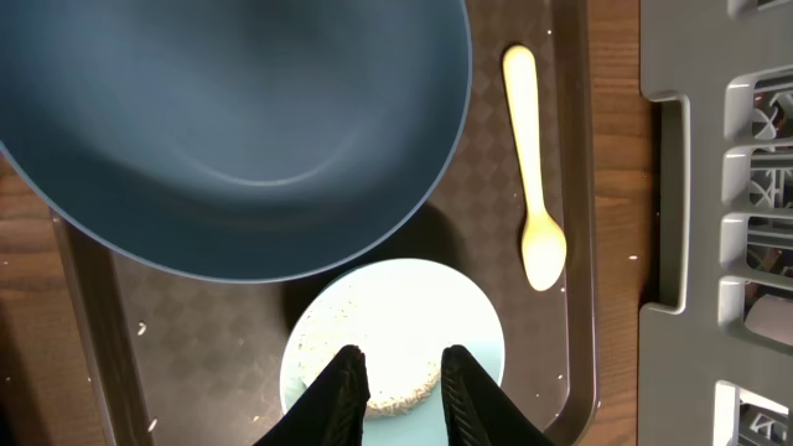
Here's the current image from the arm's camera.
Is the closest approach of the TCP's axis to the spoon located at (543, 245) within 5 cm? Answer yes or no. No.
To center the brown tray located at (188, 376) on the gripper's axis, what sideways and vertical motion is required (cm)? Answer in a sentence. The lateral and vertical move bringing the gripper in line with the brown tray is 11.8 cm to the left and 10.4 cm down.
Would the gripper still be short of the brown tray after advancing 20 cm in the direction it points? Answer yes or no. No.
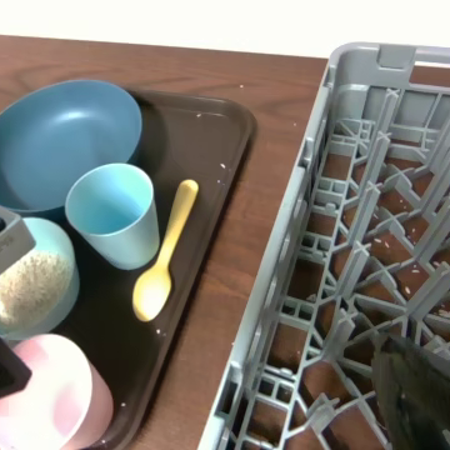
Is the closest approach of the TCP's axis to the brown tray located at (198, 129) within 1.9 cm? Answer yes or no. No.
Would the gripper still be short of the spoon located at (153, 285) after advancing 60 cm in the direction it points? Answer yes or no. No.
